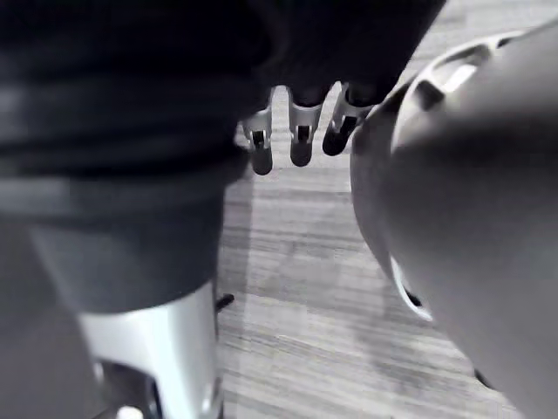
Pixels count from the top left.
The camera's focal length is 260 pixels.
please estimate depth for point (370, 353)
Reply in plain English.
The range from the camera to point (370, 353) is 23.2 in.

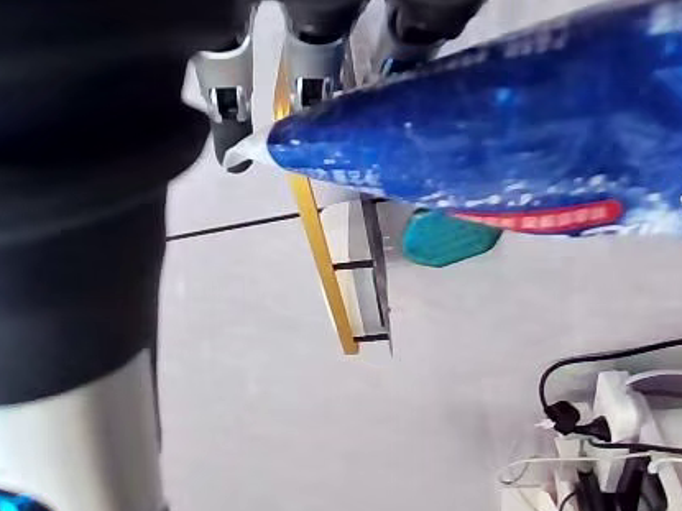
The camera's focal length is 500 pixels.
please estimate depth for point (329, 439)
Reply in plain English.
The range from the camera to point (329, 439) is 39.2 in.

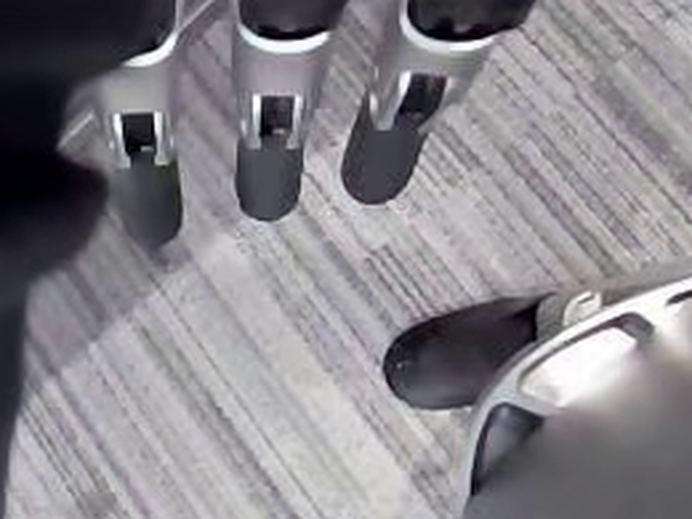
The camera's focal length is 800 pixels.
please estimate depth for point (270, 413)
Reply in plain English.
The range from the camera to point (270, 413) is 26.4 in.

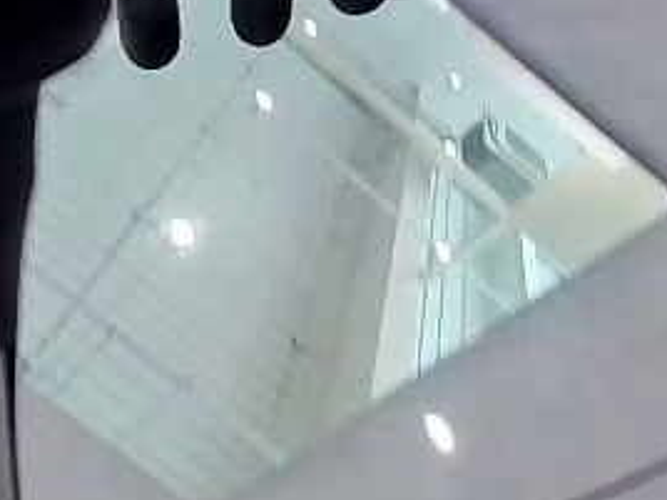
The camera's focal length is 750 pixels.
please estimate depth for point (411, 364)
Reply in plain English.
The range from the camera to point (411, 364) is 28.5 in.

